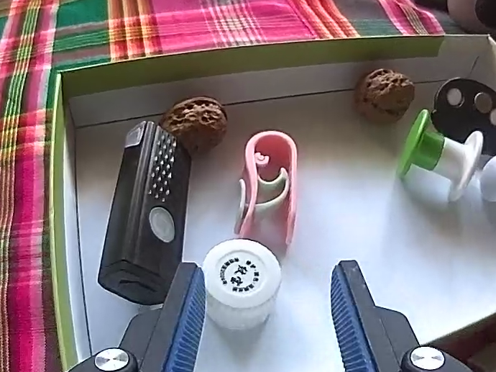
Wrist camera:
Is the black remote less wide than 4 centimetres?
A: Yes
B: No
A
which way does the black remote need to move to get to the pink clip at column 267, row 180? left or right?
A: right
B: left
A
